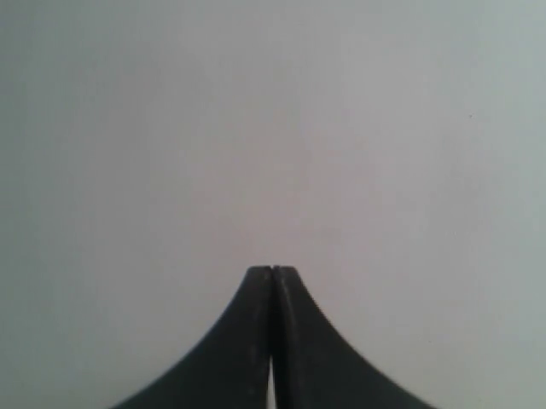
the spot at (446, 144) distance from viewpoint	23.3 inches.
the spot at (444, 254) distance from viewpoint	24.1 inches.
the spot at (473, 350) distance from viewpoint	25.1 inches.
